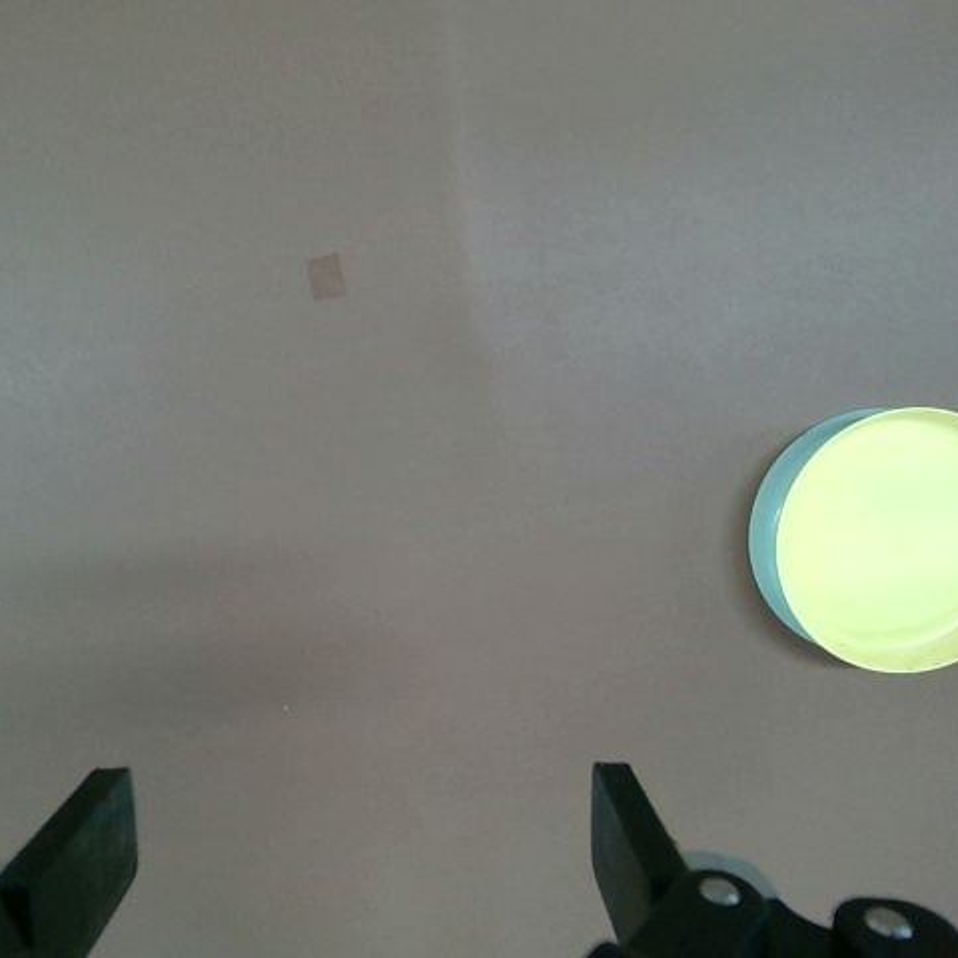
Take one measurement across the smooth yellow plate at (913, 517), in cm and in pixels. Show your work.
Actual size ≈ 18.6 cm
Opposite edges: (911, 410), (911, 671)
Apparent size = 671 − 410 = 261 px
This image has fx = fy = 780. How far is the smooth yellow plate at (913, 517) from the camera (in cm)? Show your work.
Distance from the camera = focal length × actual size ÷ apparent size = 780 × 18.6 ÷ 261 = 55.6 cm
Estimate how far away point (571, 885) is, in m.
0.59
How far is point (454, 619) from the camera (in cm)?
57.1
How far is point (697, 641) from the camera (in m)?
0.57
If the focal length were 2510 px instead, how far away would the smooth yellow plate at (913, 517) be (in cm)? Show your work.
Distance from the camera = focal length × actual size ÷ apparent size = 2510 × 18.6 ÷ 261 = 178.9 cm
